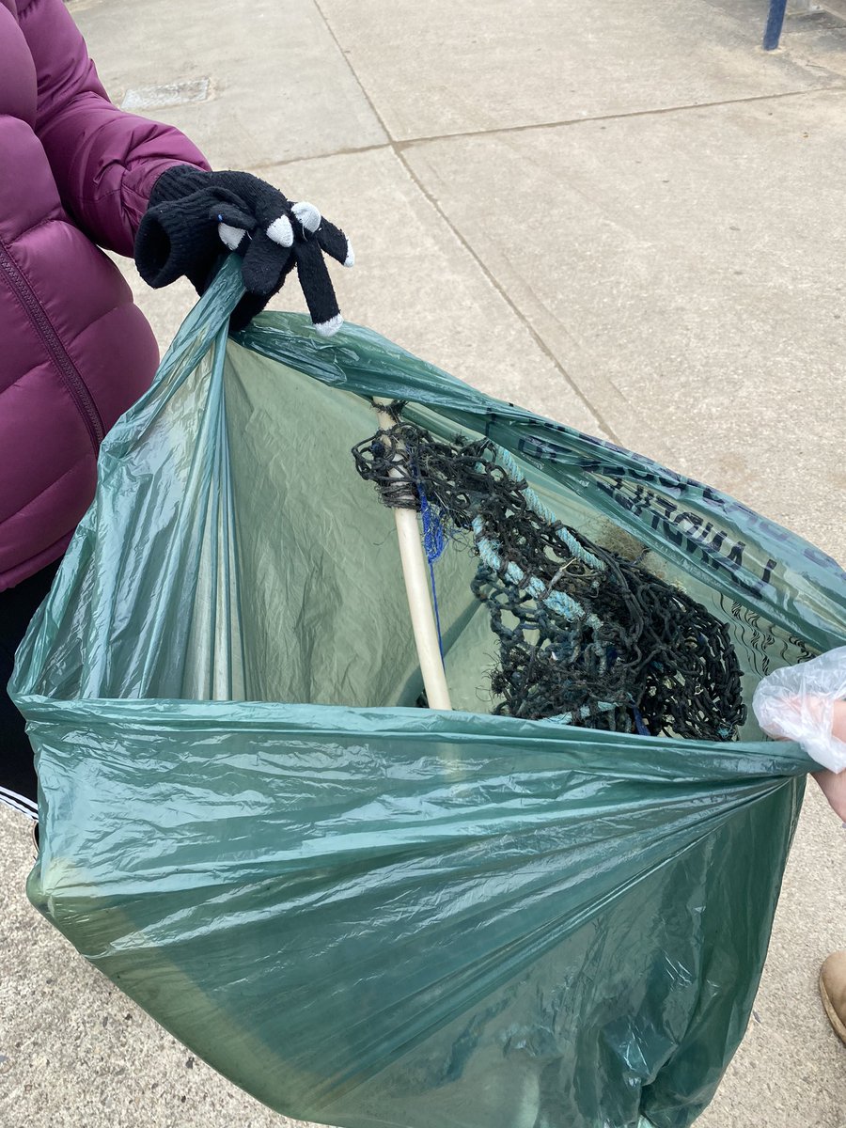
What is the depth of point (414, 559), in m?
0.932
